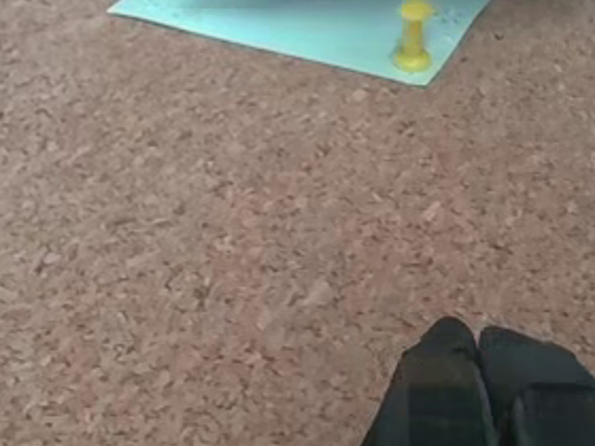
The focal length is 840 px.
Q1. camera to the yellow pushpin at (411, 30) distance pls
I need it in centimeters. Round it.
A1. About 16 centimeters

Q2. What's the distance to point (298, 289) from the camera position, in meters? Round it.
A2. About 0.12 meters

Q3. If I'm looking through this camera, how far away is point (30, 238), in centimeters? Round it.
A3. About 14 centimeters

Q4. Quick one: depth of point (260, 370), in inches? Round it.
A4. About 4 inches

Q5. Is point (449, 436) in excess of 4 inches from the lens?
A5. No

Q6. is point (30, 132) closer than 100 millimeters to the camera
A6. No

